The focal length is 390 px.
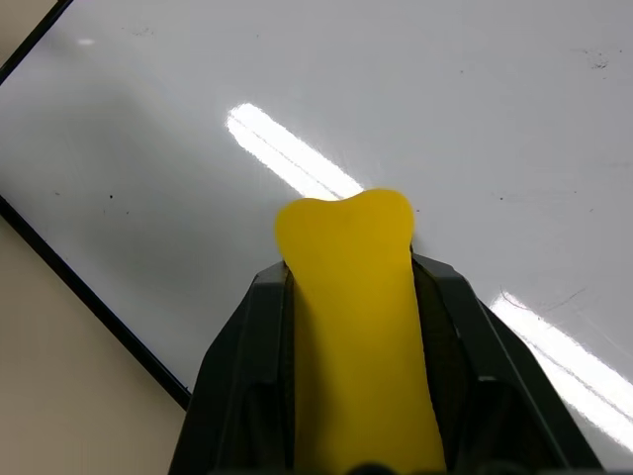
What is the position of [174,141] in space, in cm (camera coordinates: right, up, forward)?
(-4.7, 3.3, 13.3)

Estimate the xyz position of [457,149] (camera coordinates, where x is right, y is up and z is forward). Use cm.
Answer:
(4.5, 2.7, 11.9)

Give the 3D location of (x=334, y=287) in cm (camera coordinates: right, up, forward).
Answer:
(0.5, -1.2, 8.9)

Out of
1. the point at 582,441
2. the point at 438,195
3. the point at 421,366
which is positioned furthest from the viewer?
the point at 438,195

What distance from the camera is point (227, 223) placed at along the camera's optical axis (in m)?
0.122

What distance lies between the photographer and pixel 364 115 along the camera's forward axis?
0.128m

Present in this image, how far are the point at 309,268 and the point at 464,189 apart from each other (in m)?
0.057

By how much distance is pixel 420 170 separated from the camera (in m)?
0.120

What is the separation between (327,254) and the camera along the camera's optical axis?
9.2 centimetres

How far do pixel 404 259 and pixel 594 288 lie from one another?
5.6cm

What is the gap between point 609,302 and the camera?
0.331ft

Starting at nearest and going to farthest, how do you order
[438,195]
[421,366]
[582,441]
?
1. [582,441]
2. [421,366]
3. [438,195]

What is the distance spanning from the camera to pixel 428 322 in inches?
3.16

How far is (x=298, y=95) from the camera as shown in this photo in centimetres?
13.2

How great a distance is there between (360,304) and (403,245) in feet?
0.057

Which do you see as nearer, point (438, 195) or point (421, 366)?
point (421, 366)

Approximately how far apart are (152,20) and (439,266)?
13.2cm

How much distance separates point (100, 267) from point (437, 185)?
106 mm

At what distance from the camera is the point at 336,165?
0.125 metres

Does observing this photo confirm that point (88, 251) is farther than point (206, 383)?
Yes

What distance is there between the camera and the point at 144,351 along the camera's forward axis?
0.108 metres

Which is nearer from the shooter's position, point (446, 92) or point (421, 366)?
point (421, 366)

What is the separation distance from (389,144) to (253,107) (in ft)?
0.157
